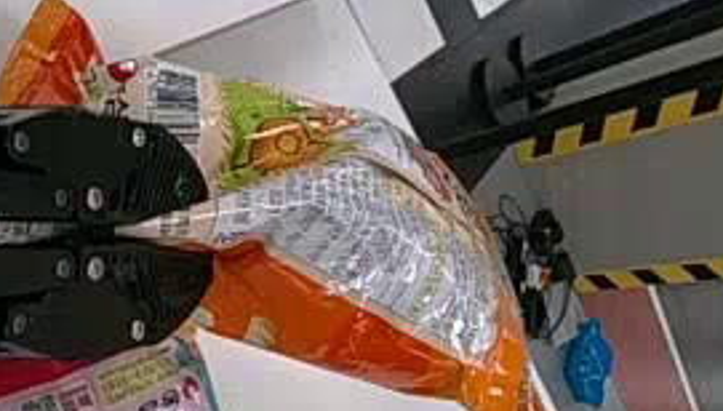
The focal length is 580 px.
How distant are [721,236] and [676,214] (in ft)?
0.543

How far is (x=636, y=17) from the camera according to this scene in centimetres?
406.2

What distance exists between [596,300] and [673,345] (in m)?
1.194

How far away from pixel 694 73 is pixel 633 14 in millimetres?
3368

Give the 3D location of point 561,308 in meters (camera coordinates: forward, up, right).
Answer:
(2.133, -0.388, 0.755)

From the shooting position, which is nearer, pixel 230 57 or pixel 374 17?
pixel 230 57

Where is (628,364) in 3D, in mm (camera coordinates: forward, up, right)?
(2729, -776, 1303)

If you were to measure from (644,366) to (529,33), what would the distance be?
5.859 feet

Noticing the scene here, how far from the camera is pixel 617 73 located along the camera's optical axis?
7.055ft

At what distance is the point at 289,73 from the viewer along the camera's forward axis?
41.5 centimetres

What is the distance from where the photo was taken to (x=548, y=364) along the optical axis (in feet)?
6.868

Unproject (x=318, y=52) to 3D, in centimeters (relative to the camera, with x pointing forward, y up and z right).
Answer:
(43.9, 11.4, -3.1)

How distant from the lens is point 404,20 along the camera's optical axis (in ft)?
6.041

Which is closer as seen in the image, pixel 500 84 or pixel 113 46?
pixel 113 46

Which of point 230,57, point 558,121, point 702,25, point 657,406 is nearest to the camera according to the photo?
point 230,57

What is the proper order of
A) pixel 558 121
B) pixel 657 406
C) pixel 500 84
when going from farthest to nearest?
pixel 657 406 > pixel 500 84 > pixel 558 121

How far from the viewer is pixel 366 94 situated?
47.5cm

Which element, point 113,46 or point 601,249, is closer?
point 113,46

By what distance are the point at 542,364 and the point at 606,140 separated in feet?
2.745

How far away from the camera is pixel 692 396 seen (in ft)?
11.405

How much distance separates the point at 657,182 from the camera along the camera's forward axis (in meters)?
2.010

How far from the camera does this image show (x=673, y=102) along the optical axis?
1.846 meters

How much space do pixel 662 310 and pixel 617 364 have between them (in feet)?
2.897
